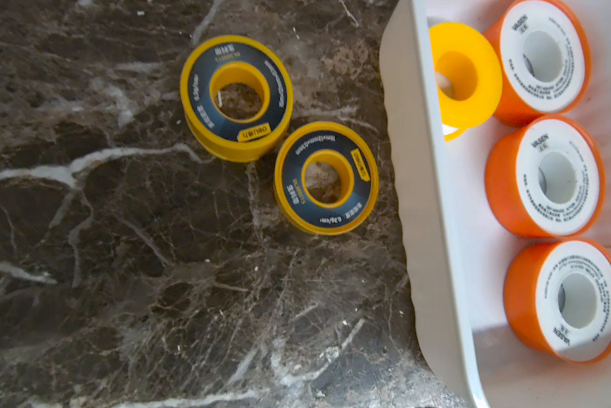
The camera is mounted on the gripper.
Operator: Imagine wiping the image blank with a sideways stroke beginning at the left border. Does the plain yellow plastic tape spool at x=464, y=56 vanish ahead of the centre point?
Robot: no
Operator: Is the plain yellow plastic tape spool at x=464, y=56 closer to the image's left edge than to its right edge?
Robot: no
